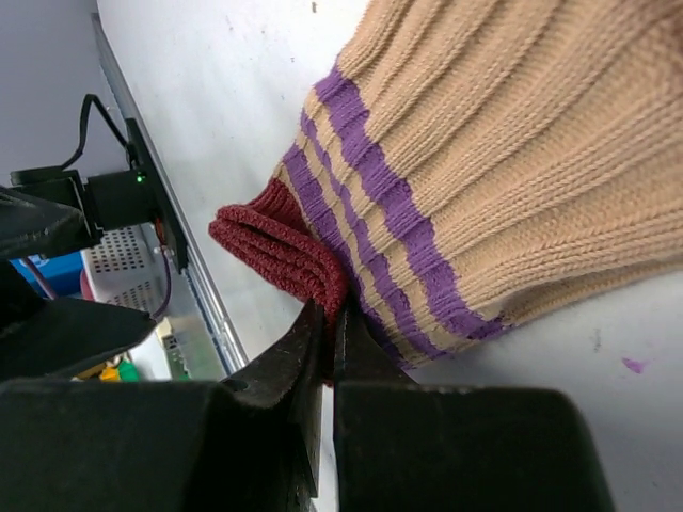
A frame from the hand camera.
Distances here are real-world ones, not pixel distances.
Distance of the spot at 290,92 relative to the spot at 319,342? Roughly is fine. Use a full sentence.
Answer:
The direct distance between the spot at 319,342 and the spot at 290,92 works out to 0.10m.
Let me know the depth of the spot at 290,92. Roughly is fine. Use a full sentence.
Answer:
Along the camera's viewing axis, the spot at 290,92 is 0.15m out.
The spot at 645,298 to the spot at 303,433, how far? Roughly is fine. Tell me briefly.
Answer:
Straight-line distance, the spot at 645,298 to the spot at 303,433: 0.06m.
